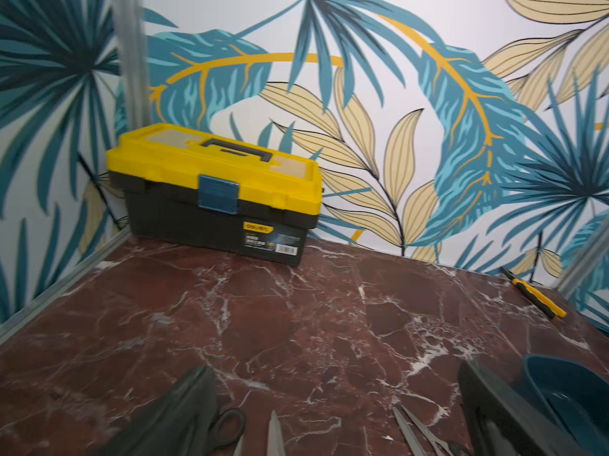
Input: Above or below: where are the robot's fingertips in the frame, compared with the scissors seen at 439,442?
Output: The robot's fingertips appear above the scissors seen at 439,442 in the frame.
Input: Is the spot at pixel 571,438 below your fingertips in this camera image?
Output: Yes.
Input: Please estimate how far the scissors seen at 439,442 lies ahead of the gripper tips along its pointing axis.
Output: The scissors seen at 439,442 are 11.5 cm ahead.
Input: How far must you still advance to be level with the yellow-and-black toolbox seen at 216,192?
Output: The yellow-and-black toolbox is 35.4 cm ahead.
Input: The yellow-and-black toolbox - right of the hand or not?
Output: no
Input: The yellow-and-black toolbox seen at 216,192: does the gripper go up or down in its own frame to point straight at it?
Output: Shift down.
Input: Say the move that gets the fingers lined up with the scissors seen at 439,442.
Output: Shift it 13.4 cm right and 29.6 cm down.
